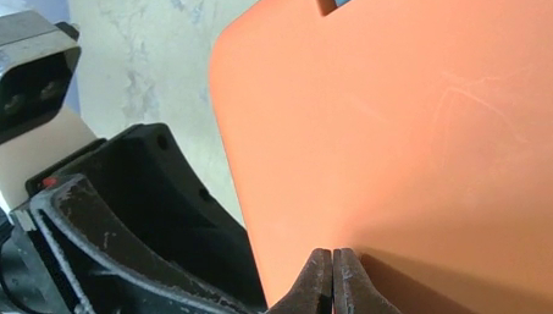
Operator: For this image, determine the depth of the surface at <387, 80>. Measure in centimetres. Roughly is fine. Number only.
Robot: 13
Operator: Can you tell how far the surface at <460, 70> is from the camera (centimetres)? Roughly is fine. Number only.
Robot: 11
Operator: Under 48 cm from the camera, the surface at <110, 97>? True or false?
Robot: false
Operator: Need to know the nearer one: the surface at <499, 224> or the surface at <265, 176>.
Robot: surface at <499, 224>
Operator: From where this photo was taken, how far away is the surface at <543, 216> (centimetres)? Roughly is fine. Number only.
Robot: 10
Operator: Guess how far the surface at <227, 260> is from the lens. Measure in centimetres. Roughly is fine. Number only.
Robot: 25
